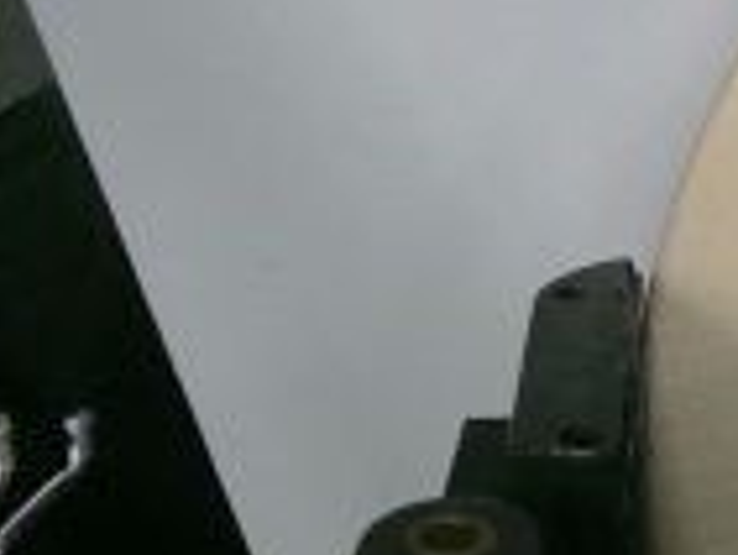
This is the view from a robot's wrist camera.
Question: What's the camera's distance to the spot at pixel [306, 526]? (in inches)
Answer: 5.1 inches

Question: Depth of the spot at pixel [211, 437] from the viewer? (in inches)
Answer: 5.4 inches

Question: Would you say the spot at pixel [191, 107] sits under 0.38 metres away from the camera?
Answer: yes

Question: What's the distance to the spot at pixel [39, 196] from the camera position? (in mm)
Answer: 305 millimetres

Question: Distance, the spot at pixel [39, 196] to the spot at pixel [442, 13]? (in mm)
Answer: 184 millimetres

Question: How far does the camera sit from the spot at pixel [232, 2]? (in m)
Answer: 0.157 metres

